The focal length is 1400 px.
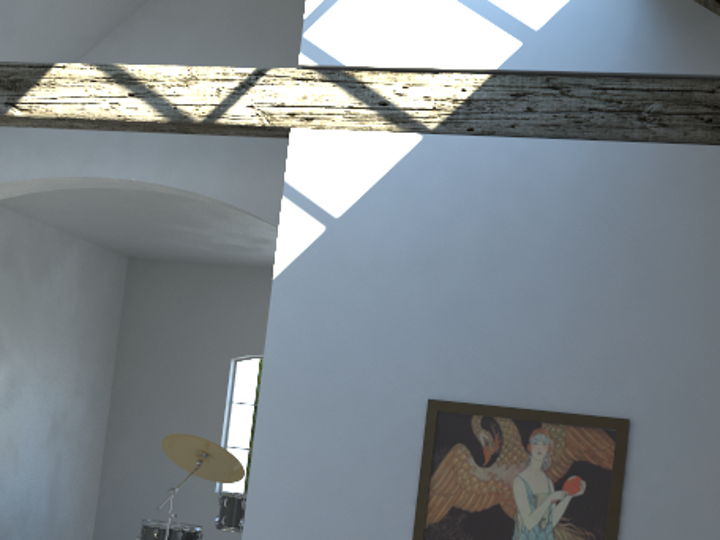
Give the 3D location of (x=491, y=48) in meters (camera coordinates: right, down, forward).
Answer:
(0.49, -0.83, 5.37)

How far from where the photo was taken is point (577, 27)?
5292 mm

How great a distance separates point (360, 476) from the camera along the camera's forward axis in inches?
206

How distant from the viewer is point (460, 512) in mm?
5098

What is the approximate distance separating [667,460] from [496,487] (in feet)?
2.01

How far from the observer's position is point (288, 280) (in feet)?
17.8

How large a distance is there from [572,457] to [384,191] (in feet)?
4.04

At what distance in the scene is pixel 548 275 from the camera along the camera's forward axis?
5165 mm

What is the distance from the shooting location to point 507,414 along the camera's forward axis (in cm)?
511

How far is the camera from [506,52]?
535 centimetres

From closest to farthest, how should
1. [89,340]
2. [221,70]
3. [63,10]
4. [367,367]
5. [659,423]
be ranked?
1. [659,423]
2. [367,367]
3. [221,70]
4. [63,10]
5. [89,340]

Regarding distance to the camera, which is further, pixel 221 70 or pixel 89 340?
pixel 89 340

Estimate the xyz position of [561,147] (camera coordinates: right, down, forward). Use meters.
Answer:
(0.74, -0.45, 5.23)

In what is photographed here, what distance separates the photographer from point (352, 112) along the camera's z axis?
549 centimetres

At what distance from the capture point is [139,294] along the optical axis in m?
12.7

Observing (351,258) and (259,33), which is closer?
(351,258)

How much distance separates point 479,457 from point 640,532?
632 millimetres

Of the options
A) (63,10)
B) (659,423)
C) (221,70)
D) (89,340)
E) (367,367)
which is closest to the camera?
(659,423)

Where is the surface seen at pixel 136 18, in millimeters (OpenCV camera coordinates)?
(-1146, -1285, 7247)

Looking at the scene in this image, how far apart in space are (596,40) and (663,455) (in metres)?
1.54

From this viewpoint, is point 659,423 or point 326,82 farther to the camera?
point 326,82

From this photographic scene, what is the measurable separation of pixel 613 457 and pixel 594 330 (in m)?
0.46

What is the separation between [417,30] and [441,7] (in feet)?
0.41
